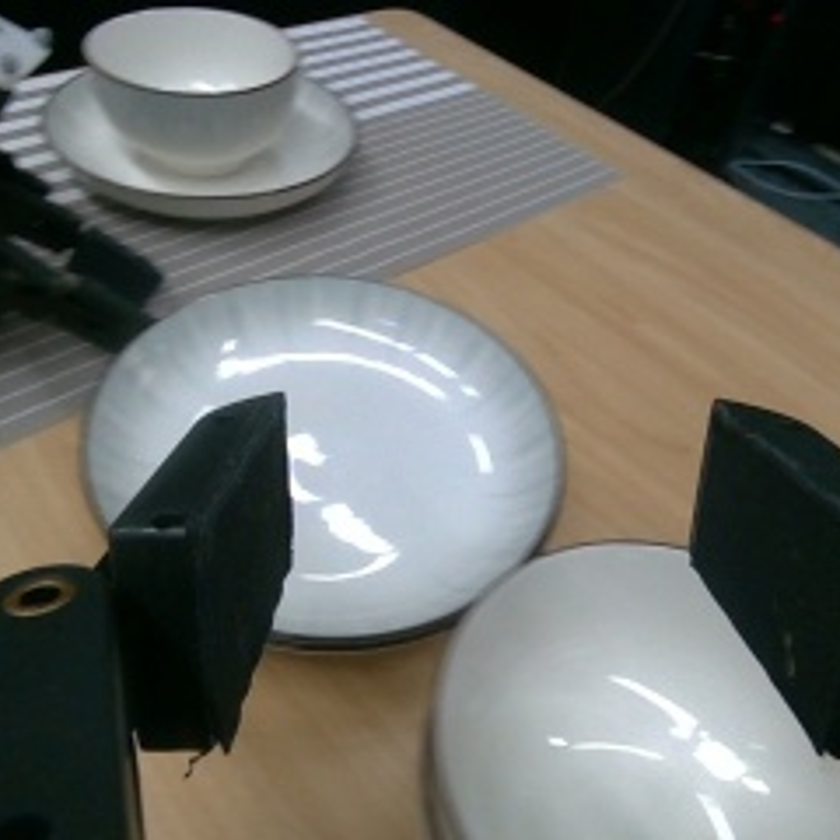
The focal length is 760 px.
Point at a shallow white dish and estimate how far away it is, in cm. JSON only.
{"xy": [617, 729], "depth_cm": 19.0}
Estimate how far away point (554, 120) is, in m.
0.58
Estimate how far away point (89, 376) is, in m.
0.34
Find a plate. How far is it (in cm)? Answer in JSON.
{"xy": [428, 449], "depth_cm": 32.4}
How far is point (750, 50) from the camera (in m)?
1.67
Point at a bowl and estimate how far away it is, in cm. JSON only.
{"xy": [204, 117], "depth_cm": 39.0}
